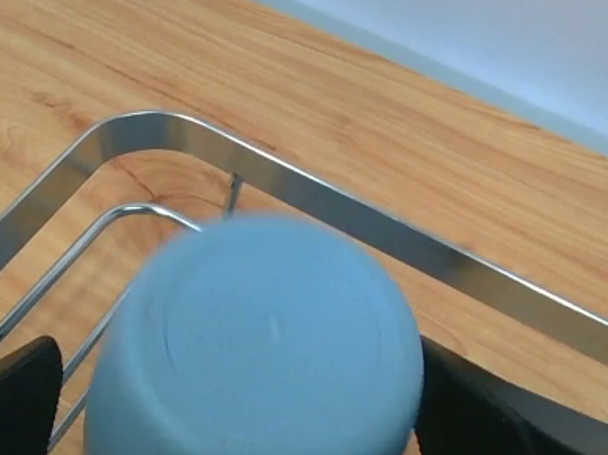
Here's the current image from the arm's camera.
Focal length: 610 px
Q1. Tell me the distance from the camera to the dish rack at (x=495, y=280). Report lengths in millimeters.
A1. 143 mm

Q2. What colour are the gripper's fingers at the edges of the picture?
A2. The gripper's fingers are black.

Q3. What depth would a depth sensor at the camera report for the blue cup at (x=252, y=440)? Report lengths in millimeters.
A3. 89 mm

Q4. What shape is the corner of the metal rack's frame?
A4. The corner of the frame is smoothly rounded.

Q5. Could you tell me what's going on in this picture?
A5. A rounded blue object that looks like an upside-down cup or bowl sits between two black gripper fingers, over a shiny metal rack on a wood-grain surface.

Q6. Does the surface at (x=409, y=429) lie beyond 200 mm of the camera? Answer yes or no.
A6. no

